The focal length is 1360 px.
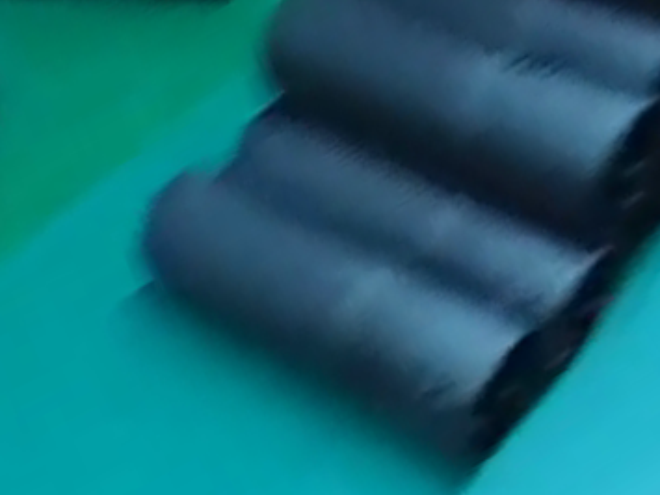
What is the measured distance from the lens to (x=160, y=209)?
0.57 metres

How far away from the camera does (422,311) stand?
51.7 centimetres

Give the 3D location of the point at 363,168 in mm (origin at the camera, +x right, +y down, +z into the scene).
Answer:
(14, -33, 573)

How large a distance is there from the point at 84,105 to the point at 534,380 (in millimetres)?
296

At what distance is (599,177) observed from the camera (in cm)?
51.5

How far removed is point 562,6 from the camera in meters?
0.56

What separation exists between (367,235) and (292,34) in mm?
97

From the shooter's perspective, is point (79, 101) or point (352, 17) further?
point (79, 101)

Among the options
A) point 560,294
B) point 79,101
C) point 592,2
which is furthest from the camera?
point 79,101

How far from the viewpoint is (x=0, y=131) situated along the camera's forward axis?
72.1cm

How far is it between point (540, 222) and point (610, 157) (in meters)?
0.04

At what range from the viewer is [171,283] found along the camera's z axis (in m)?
0.57

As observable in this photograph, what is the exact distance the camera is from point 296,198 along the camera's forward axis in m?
0.58

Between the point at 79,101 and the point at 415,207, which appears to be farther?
the point at 79,101

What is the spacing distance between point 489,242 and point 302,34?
4.99 inches

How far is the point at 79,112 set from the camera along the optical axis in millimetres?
708

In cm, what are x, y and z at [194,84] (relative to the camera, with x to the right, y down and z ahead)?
(-6.9, -8.3, 68.8)

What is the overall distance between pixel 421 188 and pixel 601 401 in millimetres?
119

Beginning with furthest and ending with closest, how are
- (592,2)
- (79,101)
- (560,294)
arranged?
(79,101) > (592,2) > (560,294)

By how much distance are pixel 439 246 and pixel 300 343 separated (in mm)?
67

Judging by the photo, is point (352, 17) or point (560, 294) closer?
point (560, 294)

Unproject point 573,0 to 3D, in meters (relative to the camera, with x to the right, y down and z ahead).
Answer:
(0.100, -0.102, 0.572)

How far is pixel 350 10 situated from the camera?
1.914 ft
